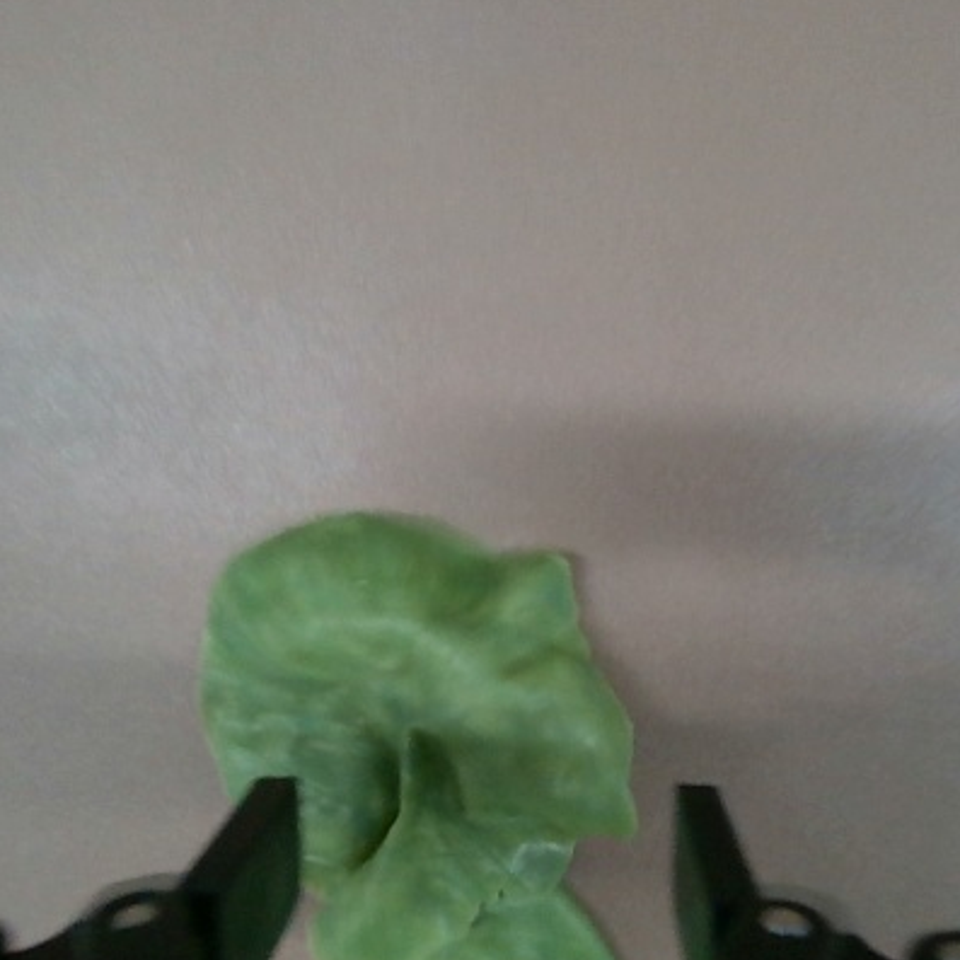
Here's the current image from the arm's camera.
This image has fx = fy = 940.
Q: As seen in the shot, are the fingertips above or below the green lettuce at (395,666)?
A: In the shot, the fingertips are below the green lettuce at (395,666).
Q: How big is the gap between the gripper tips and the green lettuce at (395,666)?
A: 0.050 metres, roughly.
